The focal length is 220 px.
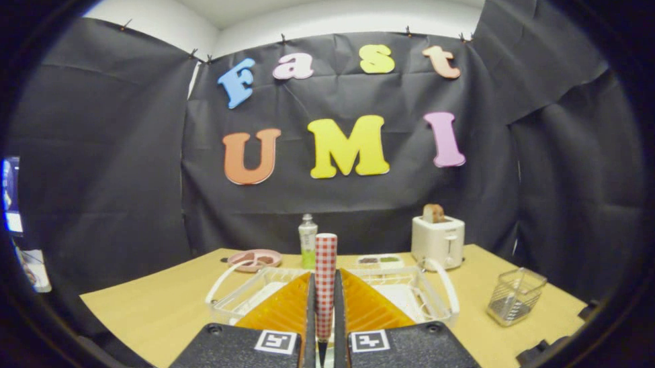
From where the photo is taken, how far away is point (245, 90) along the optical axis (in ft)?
3.415

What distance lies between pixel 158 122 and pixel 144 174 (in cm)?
32.4

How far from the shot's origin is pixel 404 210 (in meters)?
0.904

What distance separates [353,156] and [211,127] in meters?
0.783

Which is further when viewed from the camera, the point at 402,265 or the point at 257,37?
the point at 257,37

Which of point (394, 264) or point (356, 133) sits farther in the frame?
point (356, 133)

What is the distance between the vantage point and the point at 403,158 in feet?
3.059

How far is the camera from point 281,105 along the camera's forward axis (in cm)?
102.2

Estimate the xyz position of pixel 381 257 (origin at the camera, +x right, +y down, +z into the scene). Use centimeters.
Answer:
(20.7, 32.0, 76.2)

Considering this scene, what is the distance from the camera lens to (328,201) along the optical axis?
957 mm

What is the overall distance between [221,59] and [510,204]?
6.543ft

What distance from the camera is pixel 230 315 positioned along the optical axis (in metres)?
0.264

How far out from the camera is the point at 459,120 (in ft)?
2.890

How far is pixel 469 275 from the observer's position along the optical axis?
1.538 ft

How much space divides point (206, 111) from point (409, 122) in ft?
3.587

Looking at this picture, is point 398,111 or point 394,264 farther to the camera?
point 398,111

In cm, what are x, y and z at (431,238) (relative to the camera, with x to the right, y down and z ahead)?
(31.4, 18.7, 57.9)
